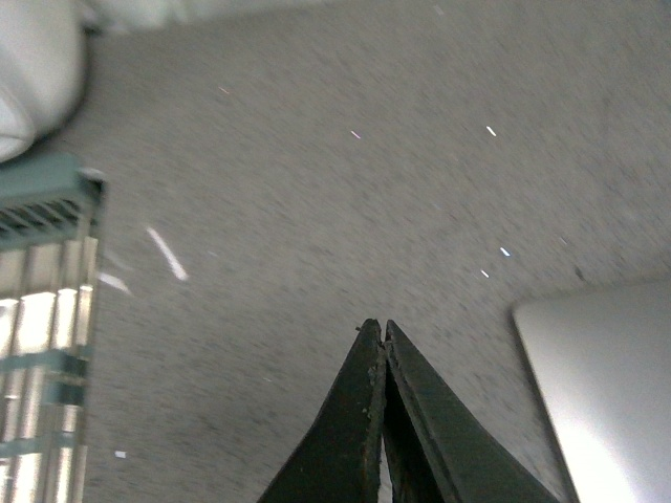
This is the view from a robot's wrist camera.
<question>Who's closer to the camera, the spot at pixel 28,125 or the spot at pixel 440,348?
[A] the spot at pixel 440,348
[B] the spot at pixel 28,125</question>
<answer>A</answer>
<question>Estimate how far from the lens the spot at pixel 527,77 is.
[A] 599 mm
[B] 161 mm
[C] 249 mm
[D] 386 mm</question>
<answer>D</answer>
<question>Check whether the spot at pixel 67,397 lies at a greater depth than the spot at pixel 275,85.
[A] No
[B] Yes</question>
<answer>A</answer>
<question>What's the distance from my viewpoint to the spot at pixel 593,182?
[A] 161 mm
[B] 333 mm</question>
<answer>B</answer>
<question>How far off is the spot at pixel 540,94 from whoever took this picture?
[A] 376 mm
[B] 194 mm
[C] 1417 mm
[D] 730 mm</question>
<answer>A</answer>
